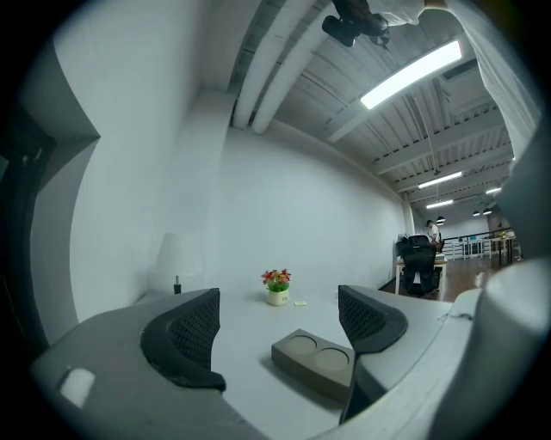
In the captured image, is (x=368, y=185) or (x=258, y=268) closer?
(x=258, y=268)

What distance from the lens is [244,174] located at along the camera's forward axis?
122.4 cm

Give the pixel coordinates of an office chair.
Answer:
[419,263]

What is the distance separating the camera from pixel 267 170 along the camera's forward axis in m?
1.342

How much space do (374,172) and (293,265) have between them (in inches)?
109.96

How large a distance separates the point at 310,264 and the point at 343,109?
2181mm

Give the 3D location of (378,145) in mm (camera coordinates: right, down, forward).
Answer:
(1953, -1456, 1935)

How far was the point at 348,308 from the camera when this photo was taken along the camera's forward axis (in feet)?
0.229

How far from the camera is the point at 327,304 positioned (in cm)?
61.7

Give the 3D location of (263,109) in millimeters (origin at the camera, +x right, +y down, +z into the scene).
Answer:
(-145, -1116, 1064)

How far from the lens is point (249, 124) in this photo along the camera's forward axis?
4.353 feet

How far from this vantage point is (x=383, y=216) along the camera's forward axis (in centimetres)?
245.4

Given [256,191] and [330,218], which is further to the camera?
[330,218]

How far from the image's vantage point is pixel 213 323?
0.221ft

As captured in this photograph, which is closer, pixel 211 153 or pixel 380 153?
pixel 211 153

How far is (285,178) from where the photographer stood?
1427 mm

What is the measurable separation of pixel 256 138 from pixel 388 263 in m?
3.615

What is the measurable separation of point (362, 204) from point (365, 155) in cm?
118.4
